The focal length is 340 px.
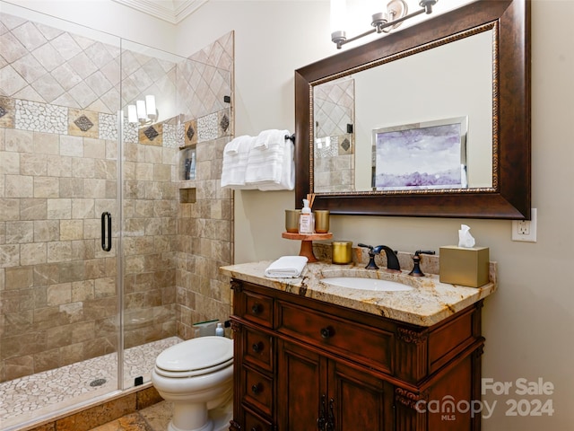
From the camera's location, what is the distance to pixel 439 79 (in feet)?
4.73

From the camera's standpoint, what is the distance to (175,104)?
2904 millimetres

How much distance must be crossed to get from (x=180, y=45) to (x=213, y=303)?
2.41m

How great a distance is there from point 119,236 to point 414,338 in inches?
91.5

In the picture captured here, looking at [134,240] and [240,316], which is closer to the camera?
[240,316]

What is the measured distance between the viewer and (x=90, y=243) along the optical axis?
8.79 feet

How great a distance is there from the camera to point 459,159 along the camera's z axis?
1.38 m

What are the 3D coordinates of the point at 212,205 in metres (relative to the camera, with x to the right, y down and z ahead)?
(-0.60, -0.08, 2.74)

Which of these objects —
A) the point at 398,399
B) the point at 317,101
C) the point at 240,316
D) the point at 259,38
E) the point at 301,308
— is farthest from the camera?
the point at 259,38

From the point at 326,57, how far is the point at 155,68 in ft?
5.29

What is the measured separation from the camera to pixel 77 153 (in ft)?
8.64

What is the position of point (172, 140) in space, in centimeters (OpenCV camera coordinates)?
(-97, -64, 291)

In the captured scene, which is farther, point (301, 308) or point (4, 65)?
point (4, 65)

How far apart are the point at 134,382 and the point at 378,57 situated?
95.8 inches

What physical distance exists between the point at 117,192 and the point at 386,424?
2.38m

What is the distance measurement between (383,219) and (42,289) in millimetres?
2489

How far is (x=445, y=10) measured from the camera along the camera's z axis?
1.41 metres

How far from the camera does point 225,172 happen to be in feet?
7.42

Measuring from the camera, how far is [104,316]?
273 cm

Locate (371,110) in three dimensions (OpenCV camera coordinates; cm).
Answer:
(42, -51, 168)

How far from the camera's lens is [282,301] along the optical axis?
1.41 metres

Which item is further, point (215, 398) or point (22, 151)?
point (22, 151)

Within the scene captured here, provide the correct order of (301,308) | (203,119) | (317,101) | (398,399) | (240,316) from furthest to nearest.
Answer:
1. (203,119)
2. (317,101)
3. (240,316)
4. (301,308)
5. (398,399)
